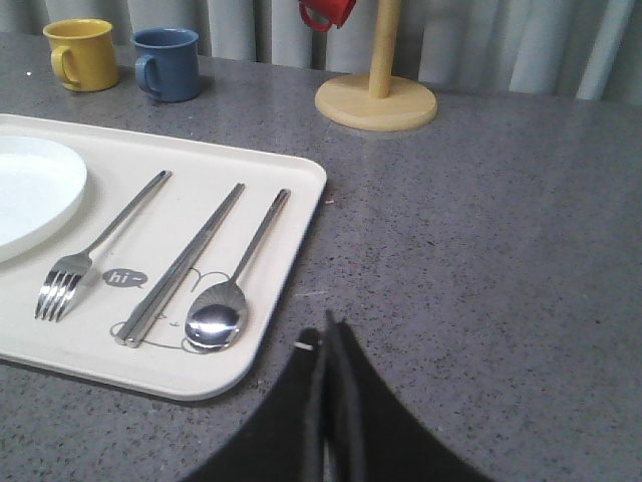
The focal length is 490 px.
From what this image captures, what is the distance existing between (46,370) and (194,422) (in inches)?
3.79

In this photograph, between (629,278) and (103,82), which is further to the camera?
(103,82)

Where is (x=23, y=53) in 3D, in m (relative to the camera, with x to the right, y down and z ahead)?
(-0.407, -0.243, 0.689)

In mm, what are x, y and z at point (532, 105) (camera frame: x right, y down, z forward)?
(265, -153, 616)

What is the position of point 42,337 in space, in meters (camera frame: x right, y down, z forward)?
(-0.169, 0.066, 0.305)

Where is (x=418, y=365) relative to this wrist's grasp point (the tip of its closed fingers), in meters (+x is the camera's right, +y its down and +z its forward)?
(0.058, 0.050, 0.184)

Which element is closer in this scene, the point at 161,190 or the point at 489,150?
the point at 161,190

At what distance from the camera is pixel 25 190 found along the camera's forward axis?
16.68 inches

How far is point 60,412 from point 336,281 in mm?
186

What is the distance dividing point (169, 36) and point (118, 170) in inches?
8.73

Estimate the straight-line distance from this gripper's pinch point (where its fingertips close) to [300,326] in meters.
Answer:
0.208

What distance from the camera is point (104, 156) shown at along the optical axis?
1.564 feet

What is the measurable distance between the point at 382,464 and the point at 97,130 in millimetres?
508

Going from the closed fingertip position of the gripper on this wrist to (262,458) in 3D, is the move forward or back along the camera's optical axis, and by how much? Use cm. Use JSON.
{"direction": "back", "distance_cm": 5.1}

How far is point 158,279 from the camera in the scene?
1.149 ft

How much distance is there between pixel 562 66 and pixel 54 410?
661 millimetres

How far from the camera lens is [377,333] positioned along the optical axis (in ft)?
1.045

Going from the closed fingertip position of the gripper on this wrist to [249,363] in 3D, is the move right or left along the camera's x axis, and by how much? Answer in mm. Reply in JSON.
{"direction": "left", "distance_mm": 42}

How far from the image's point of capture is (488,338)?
1.048 ft

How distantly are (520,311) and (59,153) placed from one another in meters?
0.404

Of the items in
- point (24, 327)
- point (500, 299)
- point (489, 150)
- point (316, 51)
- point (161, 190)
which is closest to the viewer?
point (24, 327)

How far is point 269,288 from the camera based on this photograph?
0.346 meters

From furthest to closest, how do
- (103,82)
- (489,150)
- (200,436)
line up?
(103,82), (489,150), (200,436)

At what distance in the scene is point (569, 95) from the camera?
25.64 inches

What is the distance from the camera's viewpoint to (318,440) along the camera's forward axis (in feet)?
0.235

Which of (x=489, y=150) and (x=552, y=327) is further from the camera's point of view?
(x=489, y=150)

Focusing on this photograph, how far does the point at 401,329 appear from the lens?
322mm
